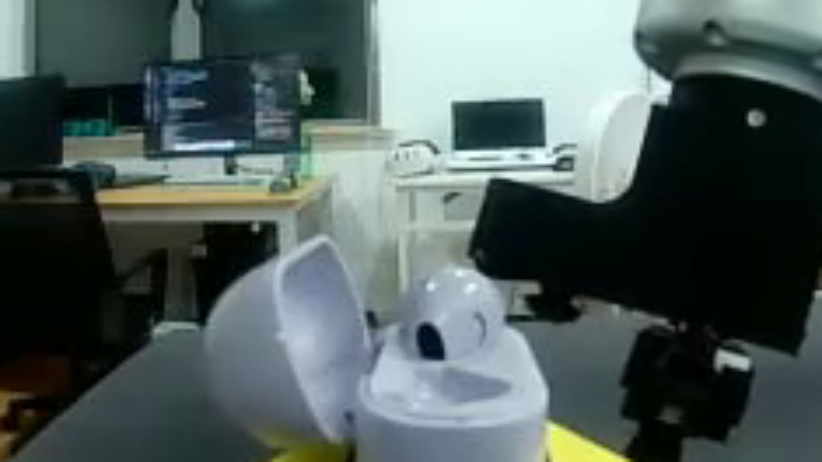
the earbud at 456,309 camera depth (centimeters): 10.3
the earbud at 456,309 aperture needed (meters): 0.015
